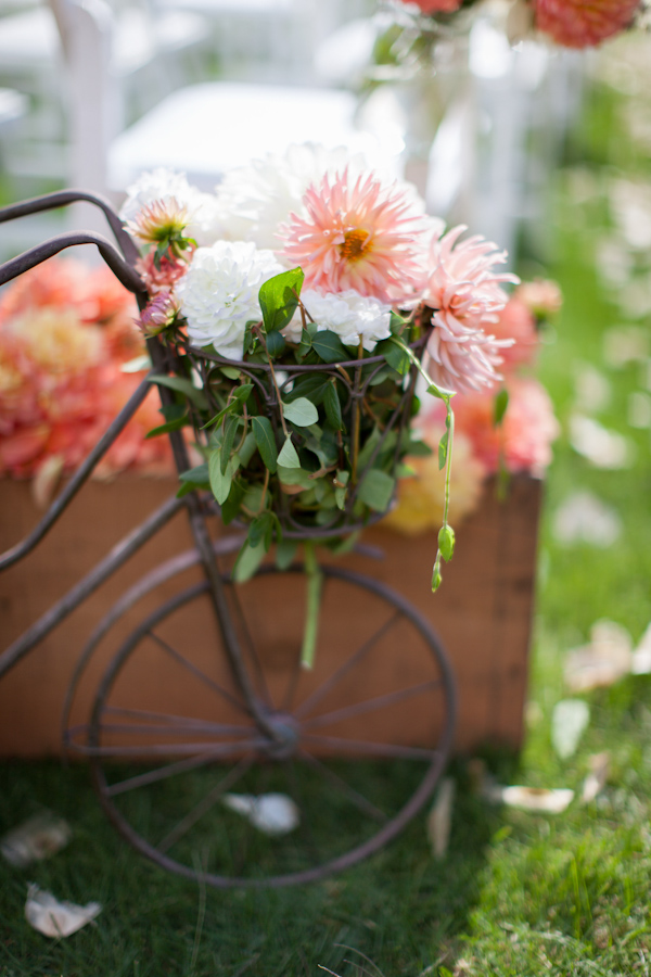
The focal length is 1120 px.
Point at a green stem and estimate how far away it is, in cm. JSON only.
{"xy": [311, 606], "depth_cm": 86.2}
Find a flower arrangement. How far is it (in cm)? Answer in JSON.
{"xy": [310, 339], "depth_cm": 70.1}
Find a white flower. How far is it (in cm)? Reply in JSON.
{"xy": [281, 190], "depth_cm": 74.1}
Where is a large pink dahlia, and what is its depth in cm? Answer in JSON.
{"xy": [464, 313], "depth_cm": 72.7}
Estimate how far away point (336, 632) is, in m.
0.99
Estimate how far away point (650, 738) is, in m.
1.05
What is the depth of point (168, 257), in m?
0.73
